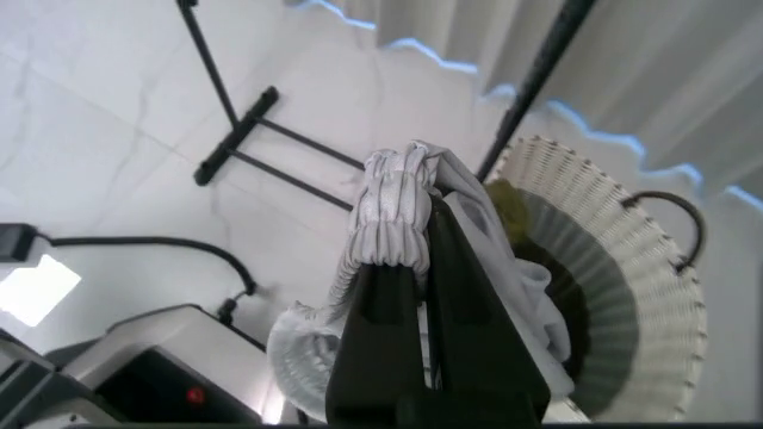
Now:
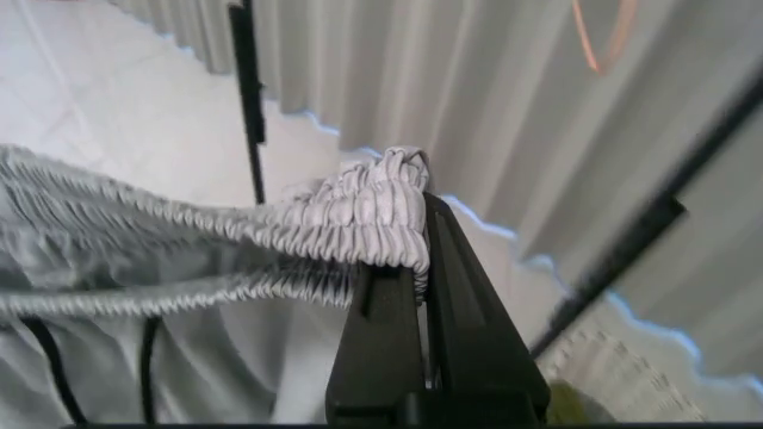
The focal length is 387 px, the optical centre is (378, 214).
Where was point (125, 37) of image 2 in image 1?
out of view
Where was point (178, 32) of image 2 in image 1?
out of view
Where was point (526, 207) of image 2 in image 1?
[483, 37]
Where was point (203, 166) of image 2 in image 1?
[144, 49]
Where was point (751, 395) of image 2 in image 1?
[684, 179]
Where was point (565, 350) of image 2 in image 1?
[505, 155]
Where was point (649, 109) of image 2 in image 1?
out of view
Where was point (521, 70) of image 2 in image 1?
out of view
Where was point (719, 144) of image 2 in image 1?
out of view
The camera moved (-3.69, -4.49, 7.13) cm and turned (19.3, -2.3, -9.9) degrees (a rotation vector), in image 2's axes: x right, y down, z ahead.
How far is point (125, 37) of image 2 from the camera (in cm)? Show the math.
In image 1: out of view, so can't triangulate
Depth by eye ≈ 208.4 cm
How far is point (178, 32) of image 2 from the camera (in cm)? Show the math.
In image 1: out of view, so can't triangulate
Depth by eye ≈ 201.3 cm
